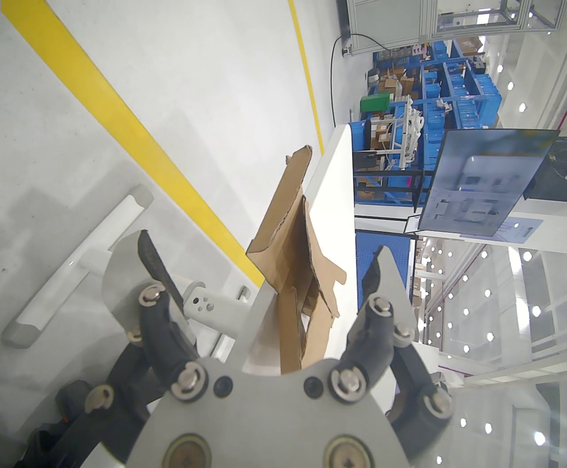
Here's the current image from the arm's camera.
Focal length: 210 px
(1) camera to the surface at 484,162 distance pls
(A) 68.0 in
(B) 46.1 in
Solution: A
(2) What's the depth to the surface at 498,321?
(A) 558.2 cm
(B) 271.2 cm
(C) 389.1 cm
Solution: C
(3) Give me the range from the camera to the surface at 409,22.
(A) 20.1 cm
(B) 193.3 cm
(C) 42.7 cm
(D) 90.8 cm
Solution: B
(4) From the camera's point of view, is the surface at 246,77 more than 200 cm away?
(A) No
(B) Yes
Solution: A
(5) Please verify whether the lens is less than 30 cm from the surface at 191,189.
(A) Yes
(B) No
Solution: B
